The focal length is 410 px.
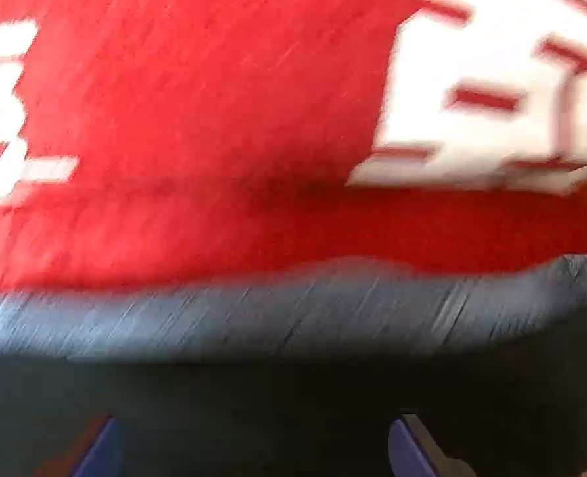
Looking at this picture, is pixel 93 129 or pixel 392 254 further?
pixel 392 254

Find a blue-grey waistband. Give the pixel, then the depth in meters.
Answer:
[187, 314], 0.224 meters

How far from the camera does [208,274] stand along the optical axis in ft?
0.812

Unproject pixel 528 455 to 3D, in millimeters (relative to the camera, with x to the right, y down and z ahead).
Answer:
(160, 133, 207)

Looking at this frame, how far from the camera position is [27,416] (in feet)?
0.576

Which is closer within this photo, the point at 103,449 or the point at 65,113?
the point at 103,449

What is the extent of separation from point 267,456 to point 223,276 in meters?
0.111

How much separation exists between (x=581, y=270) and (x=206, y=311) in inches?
12.09

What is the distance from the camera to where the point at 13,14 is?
0.513 feet

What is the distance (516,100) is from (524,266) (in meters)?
0.137

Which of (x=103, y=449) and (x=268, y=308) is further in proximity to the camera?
(x=268, y=308)

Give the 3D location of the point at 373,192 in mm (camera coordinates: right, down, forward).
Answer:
(57, -34, 289)

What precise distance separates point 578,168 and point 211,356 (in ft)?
1.210

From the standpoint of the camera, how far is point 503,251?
0.308m

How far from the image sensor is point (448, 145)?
269mm

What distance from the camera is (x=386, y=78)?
232 millimetres

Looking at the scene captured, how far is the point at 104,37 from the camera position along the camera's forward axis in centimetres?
17.9

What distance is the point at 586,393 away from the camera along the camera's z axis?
0.237 metres
